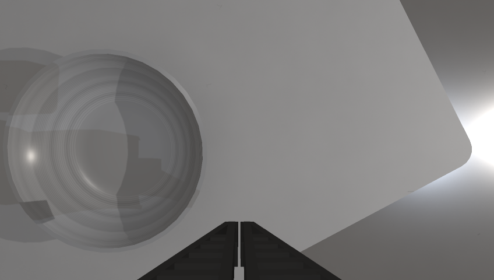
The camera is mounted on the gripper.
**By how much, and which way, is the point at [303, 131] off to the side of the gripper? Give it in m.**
0.049 meters to the right

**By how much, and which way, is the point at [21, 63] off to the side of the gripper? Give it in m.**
0.165 meters to the left

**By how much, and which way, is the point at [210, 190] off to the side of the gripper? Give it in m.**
0.023 meters to the left

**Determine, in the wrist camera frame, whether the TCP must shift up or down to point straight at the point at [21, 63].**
up

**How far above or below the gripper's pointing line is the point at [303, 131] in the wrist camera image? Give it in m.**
0.050 meters up

